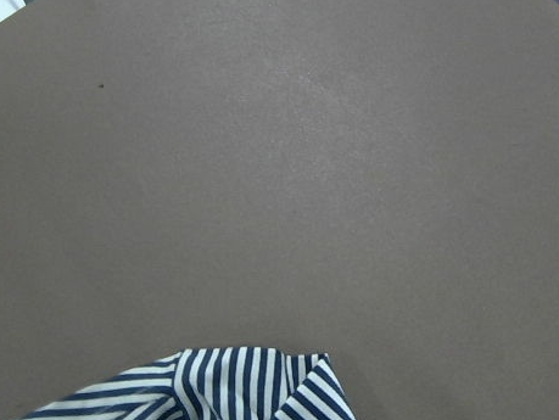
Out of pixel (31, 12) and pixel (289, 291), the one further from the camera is pixel (31, 12).
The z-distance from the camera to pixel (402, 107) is 27.0 cm.
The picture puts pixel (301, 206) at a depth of 26.3 cm.
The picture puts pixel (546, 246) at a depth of 23.7 cm.
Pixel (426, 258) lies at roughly 24.5 cm from the camera.
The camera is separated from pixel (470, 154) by 25.6 cm.
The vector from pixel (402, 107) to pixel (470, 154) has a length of 4.0 cm.
